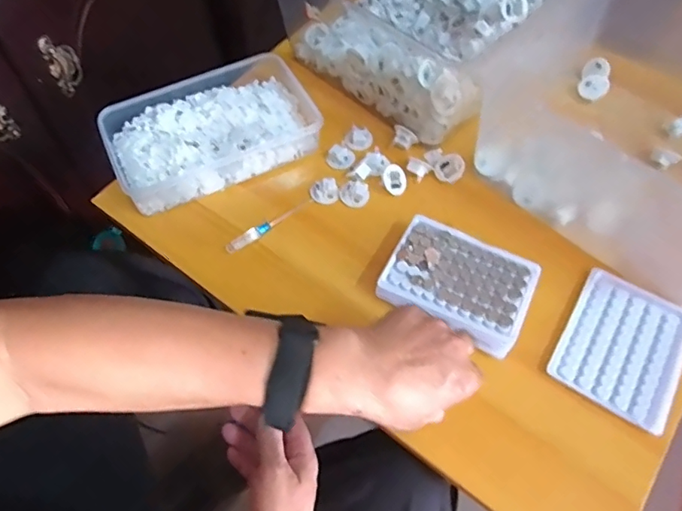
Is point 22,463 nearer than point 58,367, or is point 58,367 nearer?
point 58,367

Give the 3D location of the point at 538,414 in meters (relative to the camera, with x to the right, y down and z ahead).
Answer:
(0.185, 0.151, 0.515)

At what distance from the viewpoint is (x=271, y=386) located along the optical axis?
34.0 cm

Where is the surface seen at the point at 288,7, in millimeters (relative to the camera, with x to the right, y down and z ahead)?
(-69, -315, 635)

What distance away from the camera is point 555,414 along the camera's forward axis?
0.510 metres

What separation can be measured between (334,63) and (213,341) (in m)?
0.431

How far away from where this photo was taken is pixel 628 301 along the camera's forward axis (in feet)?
1.712

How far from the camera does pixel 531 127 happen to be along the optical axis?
2.015 feet

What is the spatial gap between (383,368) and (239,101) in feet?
1.300

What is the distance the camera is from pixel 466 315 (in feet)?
1.583

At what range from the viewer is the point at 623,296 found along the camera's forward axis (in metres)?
0.524

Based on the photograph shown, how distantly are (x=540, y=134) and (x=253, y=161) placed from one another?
1.086 feet

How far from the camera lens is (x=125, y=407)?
332mm

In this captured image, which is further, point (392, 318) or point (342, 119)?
point (342, 119)

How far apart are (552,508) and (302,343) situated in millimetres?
282

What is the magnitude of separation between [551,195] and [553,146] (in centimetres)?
7.1

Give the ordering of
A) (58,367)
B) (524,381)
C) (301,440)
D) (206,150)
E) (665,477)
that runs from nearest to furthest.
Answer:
(58,367), (301,440), (524,381), (206,150), (665,477)

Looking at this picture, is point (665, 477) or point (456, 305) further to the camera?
point (665, 477)

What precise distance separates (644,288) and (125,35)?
783mm

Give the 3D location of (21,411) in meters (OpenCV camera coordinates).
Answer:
(-0.203, 0.099, 0.307)

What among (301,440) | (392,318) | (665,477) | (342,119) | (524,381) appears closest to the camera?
(392,318)

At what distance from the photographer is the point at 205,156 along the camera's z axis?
588 mm

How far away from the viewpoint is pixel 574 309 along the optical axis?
1.682 feet
